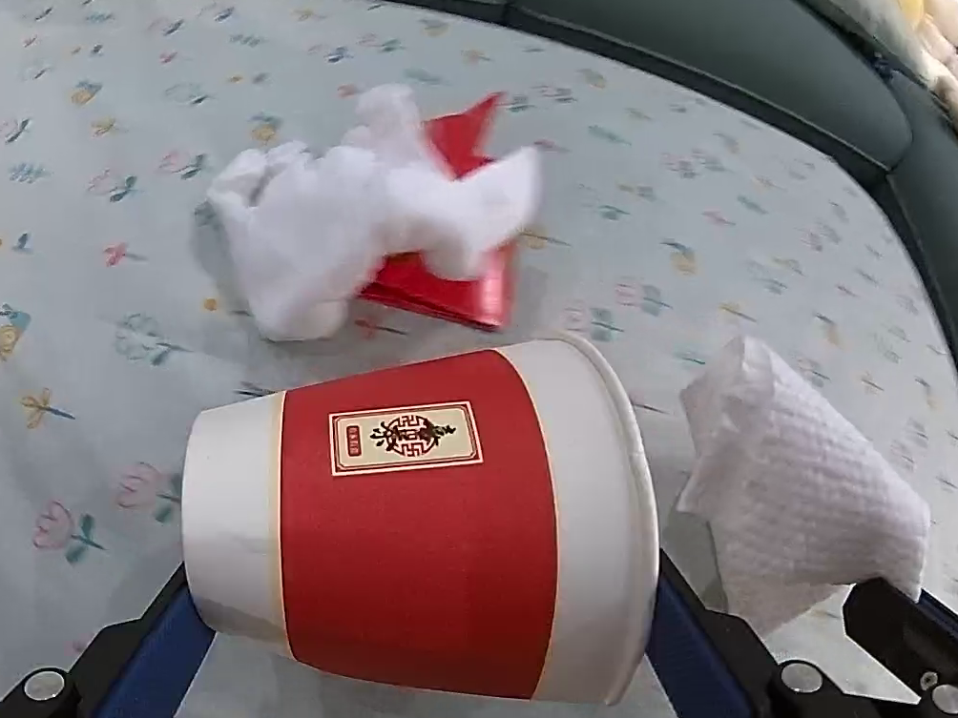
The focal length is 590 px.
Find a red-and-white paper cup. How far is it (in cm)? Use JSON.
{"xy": [444, 525], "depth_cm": 9.9}
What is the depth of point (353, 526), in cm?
9.9
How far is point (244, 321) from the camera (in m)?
0.187
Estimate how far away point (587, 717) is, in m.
0.152
